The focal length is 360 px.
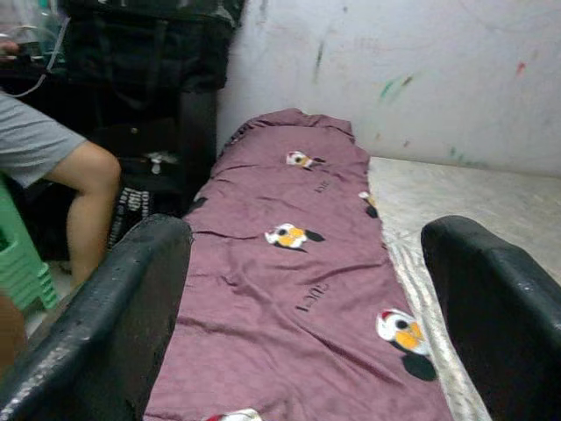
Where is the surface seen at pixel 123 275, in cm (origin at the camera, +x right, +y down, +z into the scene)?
(-2.8, 1.3, 6.5)

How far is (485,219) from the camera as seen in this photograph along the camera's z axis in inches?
38.81

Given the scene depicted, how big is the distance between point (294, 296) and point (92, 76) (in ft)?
2.905

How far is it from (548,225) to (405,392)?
799 mm

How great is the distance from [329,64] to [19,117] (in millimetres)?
975

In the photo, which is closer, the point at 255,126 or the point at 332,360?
the point at 332,360

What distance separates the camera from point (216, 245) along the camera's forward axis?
0.731 meters

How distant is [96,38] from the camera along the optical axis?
100.3 centimetres

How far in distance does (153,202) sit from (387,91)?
92.6 cm

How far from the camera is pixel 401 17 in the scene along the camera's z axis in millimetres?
1236

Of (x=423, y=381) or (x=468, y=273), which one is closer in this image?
(x=468, y=273)

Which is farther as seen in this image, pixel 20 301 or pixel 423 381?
pixel 20 301

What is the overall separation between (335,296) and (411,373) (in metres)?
0.169

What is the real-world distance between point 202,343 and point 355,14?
1192 mm

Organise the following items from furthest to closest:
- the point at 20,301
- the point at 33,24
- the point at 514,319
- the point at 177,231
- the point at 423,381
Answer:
the point at 33,24, the point at 20,301, the point at 423,381, the point at 177,231, the point at 514,319

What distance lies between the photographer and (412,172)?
128.5 cm

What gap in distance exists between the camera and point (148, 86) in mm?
1012

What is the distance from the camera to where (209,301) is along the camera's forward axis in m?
0.580

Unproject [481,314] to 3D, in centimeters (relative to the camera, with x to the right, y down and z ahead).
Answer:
(4.2, 2.3, 7.5)

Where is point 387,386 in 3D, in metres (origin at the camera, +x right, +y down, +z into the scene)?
(0.138, 0.232, 0.459)

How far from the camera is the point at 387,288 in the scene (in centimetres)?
64.4

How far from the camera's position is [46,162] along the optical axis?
86.6 centimetres

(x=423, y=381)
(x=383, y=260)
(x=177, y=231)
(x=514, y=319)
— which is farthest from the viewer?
(x=383, y=260)
